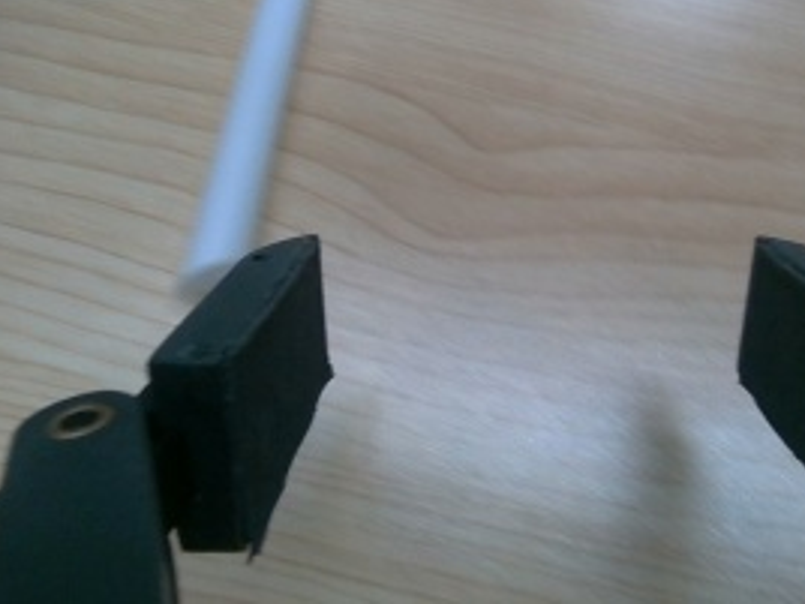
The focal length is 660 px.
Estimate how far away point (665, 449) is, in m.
0.121
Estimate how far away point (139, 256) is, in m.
0.136
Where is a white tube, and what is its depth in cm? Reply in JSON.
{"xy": [223, 235], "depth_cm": 12.8}
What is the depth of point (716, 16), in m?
0.178
